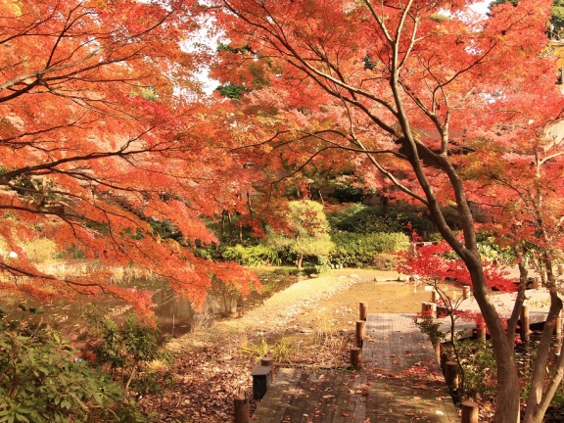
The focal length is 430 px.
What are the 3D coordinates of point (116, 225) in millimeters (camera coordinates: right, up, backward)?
(-2348, -200, -6081)

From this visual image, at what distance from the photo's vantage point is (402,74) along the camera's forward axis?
271 inches

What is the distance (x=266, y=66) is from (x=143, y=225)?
2.97m

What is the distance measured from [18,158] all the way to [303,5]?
4395 millimetres

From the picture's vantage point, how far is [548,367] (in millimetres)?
7380

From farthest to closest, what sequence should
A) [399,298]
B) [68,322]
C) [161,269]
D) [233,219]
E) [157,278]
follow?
1. [233,219]
2. [157,278]
3. [399,298]
4. [68,322]
5. [161,269]

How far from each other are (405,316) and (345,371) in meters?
3.92

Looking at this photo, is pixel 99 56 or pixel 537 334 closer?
pixel 99 56

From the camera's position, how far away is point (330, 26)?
508 cm

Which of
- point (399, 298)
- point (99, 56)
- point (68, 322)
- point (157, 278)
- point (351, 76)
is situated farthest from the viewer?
point (157, 278)

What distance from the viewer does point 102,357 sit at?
510 centimetres

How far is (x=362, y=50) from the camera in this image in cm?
602

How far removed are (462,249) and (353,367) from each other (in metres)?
3.18

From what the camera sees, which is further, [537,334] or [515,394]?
[537,334]

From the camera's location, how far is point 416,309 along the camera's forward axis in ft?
39.7

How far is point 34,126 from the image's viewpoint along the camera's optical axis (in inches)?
211

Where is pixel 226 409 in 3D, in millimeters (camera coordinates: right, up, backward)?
(-806, -2883, -6279)

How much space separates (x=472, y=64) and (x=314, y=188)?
16695 millimetres

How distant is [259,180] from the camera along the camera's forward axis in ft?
35.4

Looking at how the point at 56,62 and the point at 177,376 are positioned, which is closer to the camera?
the point at 56,62

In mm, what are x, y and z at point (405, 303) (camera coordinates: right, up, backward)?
(3669, -2713, -12872)

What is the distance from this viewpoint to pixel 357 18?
16.7 feet

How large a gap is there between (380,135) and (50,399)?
50.0 feet
